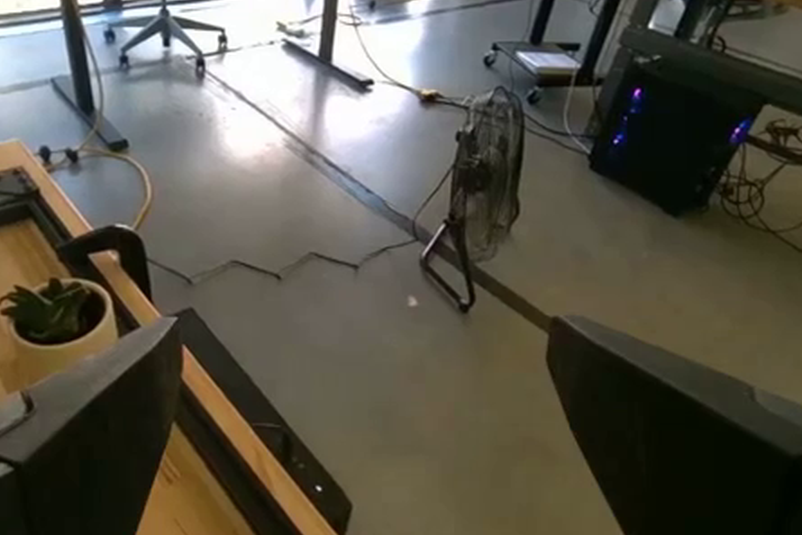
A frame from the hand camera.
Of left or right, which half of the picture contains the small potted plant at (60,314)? Left.
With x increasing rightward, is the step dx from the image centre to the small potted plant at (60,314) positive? No.
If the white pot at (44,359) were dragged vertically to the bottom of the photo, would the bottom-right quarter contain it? No.
